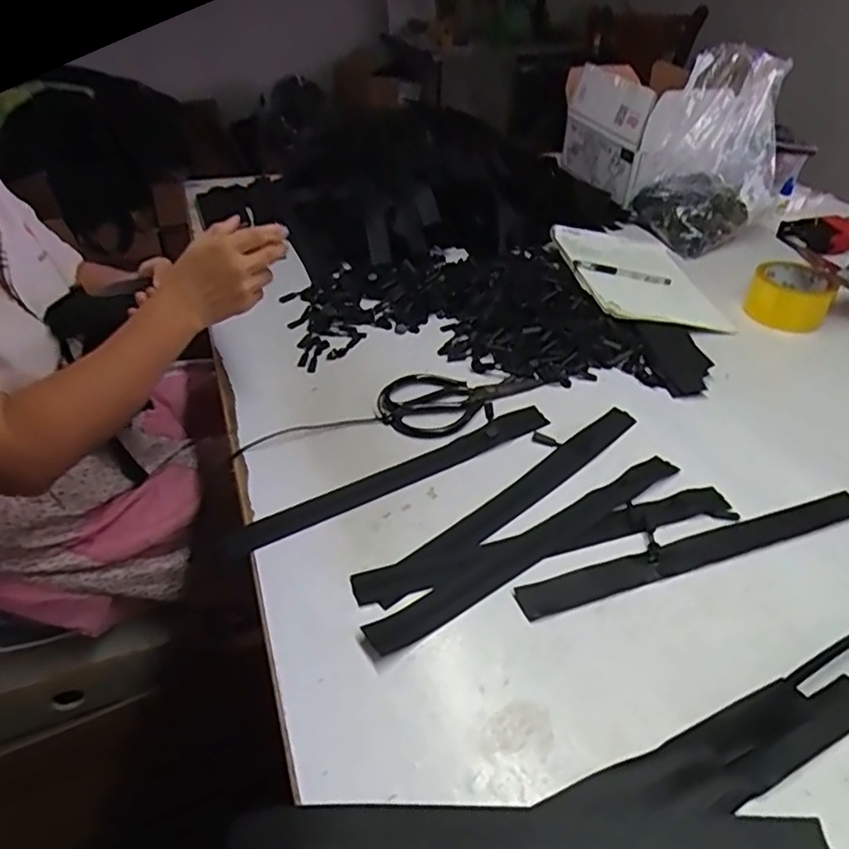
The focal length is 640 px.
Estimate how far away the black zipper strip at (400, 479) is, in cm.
62.7
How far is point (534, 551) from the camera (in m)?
0.56
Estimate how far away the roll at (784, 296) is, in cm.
88.2
